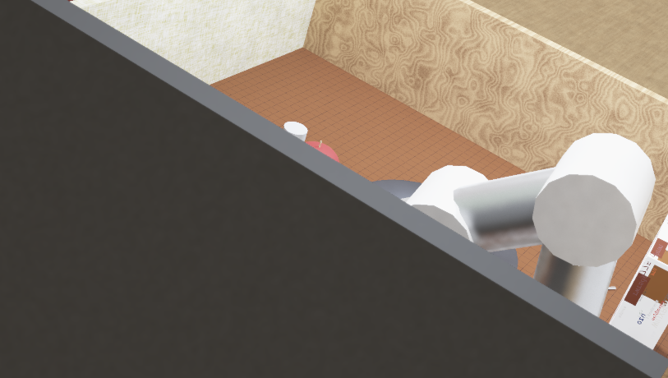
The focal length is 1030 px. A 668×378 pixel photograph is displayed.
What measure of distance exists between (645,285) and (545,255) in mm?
386

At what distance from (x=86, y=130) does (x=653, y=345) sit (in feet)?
2.742

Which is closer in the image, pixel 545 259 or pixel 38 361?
pixel 38 361

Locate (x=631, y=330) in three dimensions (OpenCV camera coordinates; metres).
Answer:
(0.355, 0.169, 1.231)

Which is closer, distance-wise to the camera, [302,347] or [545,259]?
[302,347]

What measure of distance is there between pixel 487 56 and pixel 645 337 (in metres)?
0.615

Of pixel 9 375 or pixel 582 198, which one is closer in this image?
pixel 9 375

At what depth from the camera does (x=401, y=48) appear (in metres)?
1.769

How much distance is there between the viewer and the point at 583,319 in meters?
0.486

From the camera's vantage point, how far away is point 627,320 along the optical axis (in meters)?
1.229

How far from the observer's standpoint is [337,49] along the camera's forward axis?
1843 mm

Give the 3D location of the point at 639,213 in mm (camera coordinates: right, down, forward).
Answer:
(238, 19, 804)

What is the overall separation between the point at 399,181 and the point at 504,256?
7.85 inches

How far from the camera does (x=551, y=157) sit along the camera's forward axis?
168.2cm

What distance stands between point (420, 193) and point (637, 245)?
2.605 ft

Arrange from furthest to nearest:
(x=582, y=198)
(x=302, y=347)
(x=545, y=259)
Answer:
(x=545, y=259), (x=582, y=198), (x=302, y=347)

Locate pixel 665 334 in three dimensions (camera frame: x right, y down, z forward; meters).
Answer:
(0.462, 0.202, 1.436)

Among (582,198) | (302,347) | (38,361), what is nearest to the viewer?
(302,347)

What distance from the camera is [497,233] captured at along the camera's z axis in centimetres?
88.2

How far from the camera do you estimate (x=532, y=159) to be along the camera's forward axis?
1703 mm

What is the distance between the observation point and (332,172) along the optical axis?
535mm

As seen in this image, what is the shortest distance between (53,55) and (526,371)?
12.85 inches

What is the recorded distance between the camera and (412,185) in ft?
5.091
